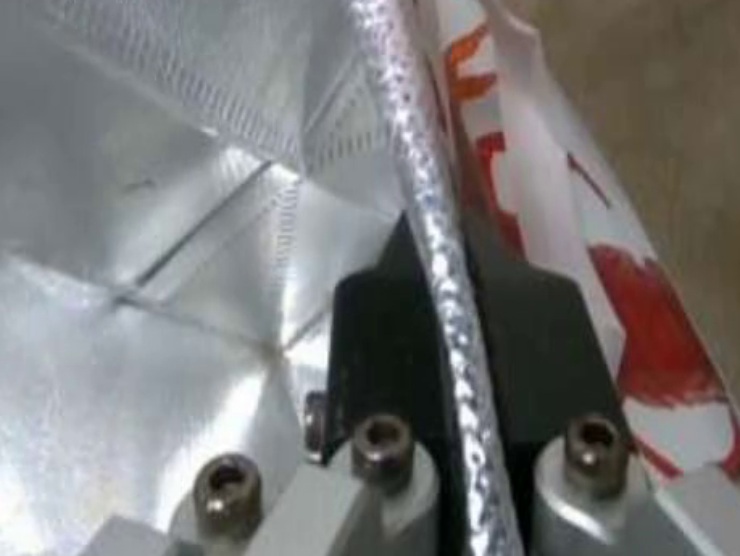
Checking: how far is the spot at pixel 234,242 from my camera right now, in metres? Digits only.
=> 0.269
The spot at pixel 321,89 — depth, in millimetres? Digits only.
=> 237
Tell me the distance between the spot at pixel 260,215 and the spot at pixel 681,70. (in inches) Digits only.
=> 36.8
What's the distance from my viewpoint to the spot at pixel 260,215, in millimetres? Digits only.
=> 265
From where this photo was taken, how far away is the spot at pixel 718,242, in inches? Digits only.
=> 35.1
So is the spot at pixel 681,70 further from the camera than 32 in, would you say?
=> yes
